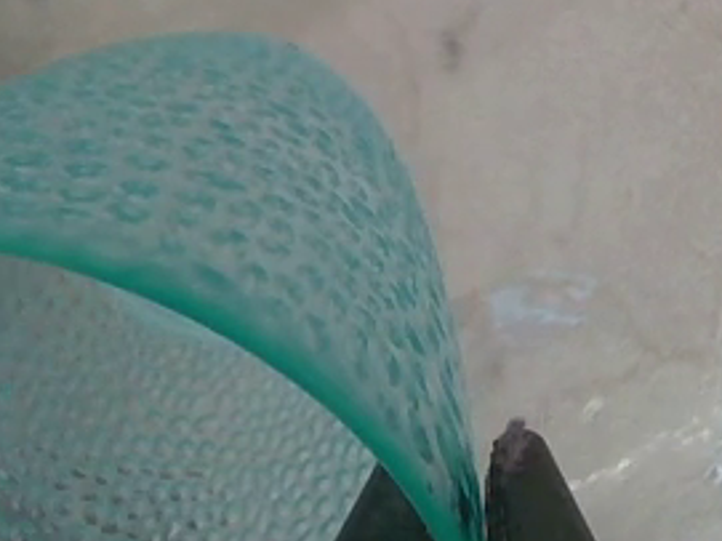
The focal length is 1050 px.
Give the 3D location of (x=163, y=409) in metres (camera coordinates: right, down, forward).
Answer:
(-0.025, 0.017, 0.142)

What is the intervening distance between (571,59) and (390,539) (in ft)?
0.474

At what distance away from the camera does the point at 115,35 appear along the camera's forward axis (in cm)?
23.7

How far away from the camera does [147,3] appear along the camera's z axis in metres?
0.231

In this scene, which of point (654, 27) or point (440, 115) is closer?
point (654, 27)

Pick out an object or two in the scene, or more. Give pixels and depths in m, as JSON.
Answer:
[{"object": "teal cup", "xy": [9, 382], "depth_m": 0.138}]

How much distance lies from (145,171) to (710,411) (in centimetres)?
15.5

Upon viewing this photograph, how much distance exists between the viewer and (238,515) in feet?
0.452

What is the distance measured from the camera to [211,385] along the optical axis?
0.464ft

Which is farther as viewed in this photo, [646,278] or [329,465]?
[646,278]

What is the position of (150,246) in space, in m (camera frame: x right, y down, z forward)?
(-0.016, -0.002, 0.081)

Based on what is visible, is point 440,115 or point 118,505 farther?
point 440,115

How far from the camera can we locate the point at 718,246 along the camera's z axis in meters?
0.201

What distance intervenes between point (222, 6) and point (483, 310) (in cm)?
8.6

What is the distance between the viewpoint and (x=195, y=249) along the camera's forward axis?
0.083 metres

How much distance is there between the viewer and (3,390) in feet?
0.451

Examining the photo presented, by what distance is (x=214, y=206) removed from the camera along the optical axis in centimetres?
8.9
